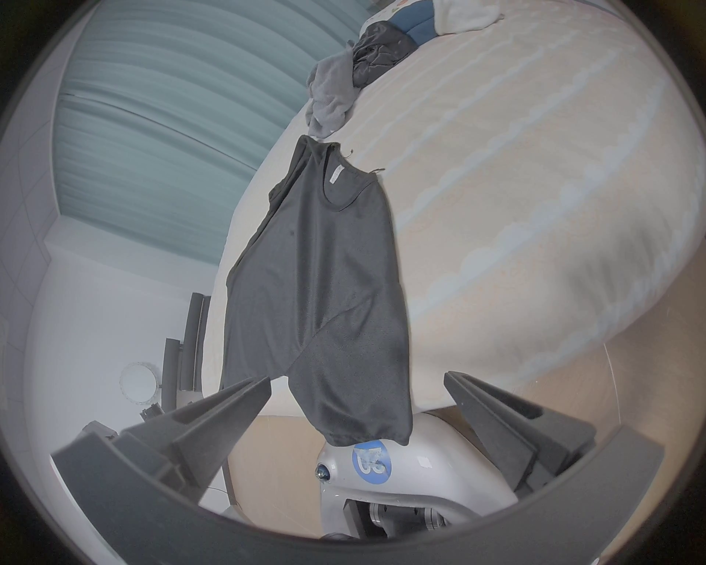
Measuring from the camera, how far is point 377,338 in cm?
15.6

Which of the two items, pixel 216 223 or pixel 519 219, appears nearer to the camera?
pixel 519 219

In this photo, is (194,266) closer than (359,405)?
No

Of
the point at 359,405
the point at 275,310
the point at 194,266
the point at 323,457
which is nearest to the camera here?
the point at 359,405

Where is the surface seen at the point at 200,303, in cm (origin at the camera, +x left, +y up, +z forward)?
(189.6, -25.3, 198.9)

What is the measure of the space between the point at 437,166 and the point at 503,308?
138mm

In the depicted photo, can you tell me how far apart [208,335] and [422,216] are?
42.26 inches

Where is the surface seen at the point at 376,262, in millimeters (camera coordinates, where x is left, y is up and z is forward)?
(-22, 19, 176)

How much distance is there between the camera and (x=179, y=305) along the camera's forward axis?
1.869 metres

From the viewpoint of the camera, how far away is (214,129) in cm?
104.7

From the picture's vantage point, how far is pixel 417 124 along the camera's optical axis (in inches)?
7.28

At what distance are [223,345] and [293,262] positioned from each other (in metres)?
0.485

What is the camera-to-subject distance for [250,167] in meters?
1.414

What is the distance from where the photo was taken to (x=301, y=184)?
347mm

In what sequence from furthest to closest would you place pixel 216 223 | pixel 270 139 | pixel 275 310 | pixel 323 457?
pixel 216 223, pixel 270 139, pixel 323 457, pixel 275 310

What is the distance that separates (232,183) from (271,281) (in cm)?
178.8

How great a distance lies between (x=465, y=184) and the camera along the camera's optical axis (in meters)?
0.130

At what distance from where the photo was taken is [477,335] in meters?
0.105

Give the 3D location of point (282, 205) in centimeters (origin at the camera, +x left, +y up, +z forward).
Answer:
(16.1, 17.9, 40.6)

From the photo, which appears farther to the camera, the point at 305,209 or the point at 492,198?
the point at 305,209

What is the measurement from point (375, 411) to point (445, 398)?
0.059 metres

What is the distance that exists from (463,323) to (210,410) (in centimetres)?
14.0

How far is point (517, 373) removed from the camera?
0.089m
